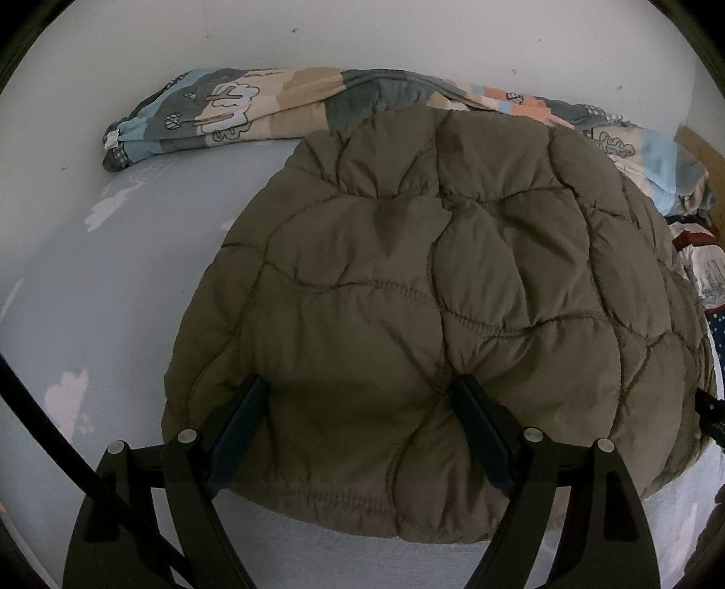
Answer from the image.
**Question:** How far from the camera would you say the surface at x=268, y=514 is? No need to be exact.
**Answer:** 0.13 m

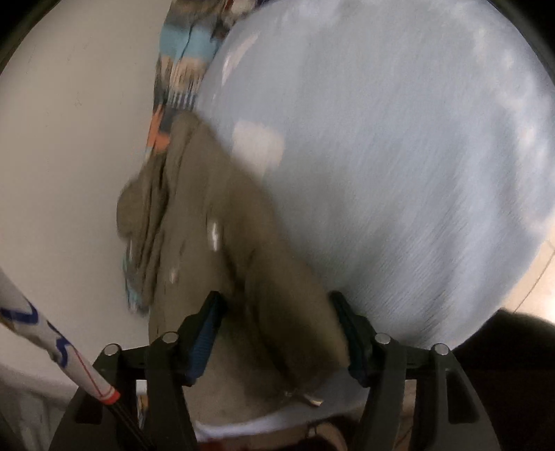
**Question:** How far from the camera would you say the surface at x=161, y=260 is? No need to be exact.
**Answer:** 0.37 m

